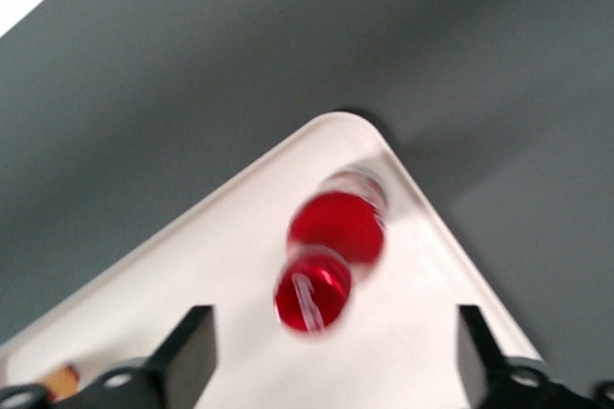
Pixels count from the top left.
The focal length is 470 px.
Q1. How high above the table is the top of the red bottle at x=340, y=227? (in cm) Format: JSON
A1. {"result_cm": 17.7}

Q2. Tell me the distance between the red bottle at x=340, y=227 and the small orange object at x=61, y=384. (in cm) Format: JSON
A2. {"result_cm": 28.8}

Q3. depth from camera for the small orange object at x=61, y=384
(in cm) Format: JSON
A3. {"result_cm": 34.7}

